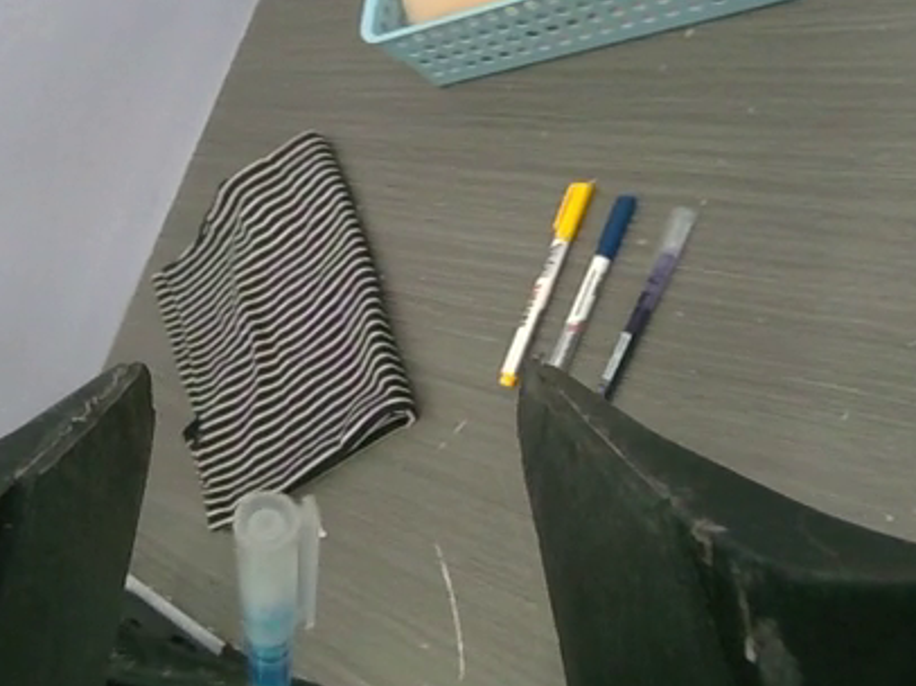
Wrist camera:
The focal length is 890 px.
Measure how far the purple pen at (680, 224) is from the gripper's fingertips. 43.1 centimeters.
